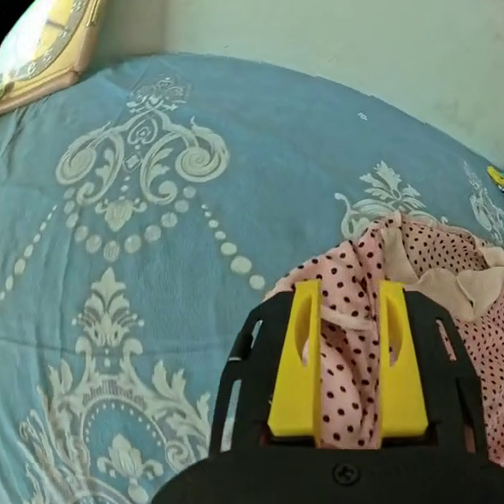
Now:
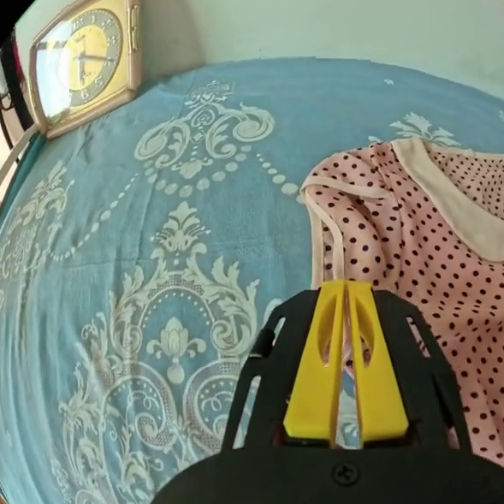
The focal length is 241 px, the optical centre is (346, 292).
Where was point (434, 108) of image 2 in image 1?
[402, 155]
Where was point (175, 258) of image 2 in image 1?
[106, 357]
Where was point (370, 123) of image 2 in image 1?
[338, 172]
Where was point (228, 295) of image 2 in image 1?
[177, 411]
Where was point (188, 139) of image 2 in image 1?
[120, 164]
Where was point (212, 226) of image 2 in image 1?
[146, 314]
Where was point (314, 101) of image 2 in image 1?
[279, 131]
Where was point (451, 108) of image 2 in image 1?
[420, 157]
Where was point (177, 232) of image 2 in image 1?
[103, 317]
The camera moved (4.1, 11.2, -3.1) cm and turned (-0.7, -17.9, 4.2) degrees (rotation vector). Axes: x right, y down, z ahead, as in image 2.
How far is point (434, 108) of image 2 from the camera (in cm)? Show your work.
In image 1: (402, 155)
Lens distortion: too large to triangulate
Depth ≈ 45.2 cm
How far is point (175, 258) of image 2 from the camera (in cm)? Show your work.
In image 1: (106, 357)
Lens distortion: too large to triangulate
Depth ≈ 24.3 cm
